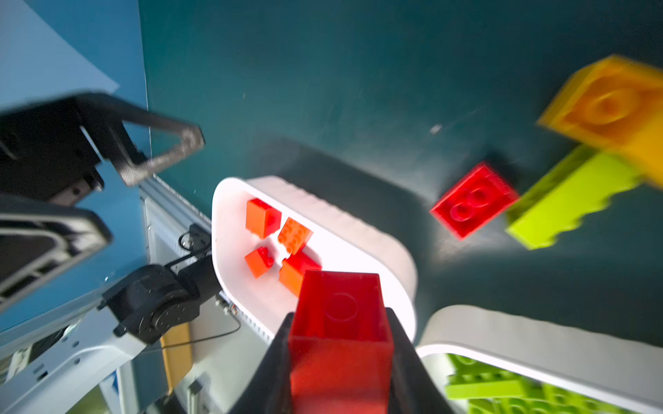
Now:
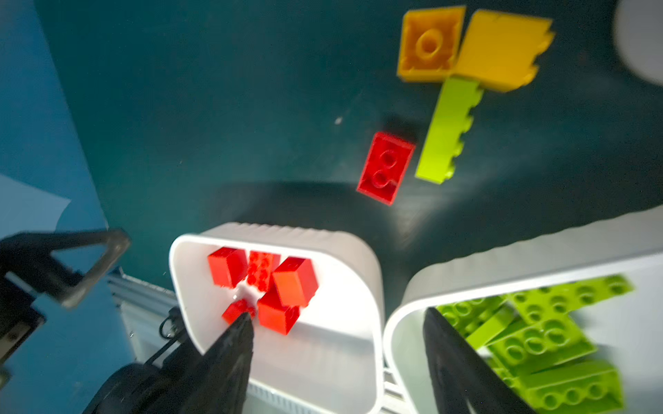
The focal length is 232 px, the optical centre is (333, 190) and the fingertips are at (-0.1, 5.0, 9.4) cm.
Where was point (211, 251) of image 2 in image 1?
[252, 198]
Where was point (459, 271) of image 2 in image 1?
[505, 329]
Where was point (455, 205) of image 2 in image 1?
[519, 263]
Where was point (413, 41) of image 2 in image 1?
[589, 95]
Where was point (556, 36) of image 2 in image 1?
out of view
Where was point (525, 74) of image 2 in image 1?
out of view
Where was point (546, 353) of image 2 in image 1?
out of view
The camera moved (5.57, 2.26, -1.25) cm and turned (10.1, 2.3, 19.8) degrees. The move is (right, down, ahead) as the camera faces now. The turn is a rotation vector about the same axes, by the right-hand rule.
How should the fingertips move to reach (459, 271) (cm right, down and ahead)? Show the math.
In image 1: (505, 329)
Lens distortion: small
With the camera's turn undone = (505, 329) rotated by (-10.1, -2.3, -19.8) degrees = (554, 310)
Disparity in x = 554 - 459 = 95 px
Pixels from centre = 554 - 333 = 221 px
Depth = (focal length * move right - pixels from centre * move ahead) / disparity = (232 * 5.57 - 221 * (-1.25)) / 95 = (1292.24 - (-276.25)) / 95 = 1568.49 / 95 = 16.5 cm
Right of the camera ~ 9.0 cm
Down from the camera ~ 5.4 cm
Offset = (right, down, depth) - fingertips = (9.0, 5.4, 16.5) - (-0.1, 5.0, 9.4) = (9.1, 0.4, 7.1) cm
Would closing now pinch that exact spot? no
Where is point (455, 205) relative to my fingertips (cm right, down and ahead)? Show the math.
In image 1: (519, 263)
Lens distortion: small
With the camera's turn undone = (519, 263) rotated by (-10.1, -2.3, -19.8) degrees = (533, 238)
Disparity in x = 533 - 455 = 78 px
Pixels from centre = 533 - 333 = 200 px
Depth = (focal length * move right - pixels from centre * move ahead) / disparity = (232 * 5.57 - 200 * (-1.25)) / 78 = (1292.24 - (-250)) / 78 = 1542.24 / 78 = 19.8 cm
Right of the camera = (x - centre x) * depth / focal length = (455 - 333) * 19.8 / 232 = 10.4 cm
Down from the camera = (y - centre y) * depth / focal length = (205 - 190) * 19.8 / 232 = 1.3 cm
Offset = (right, down, depth) - fingertips = (10.4, 1.3, 19.8) - (-0.1, 5.0, 9.4) = (10.5, -3.7, 10.4) cm
Would closing now pinch that exact spot? no
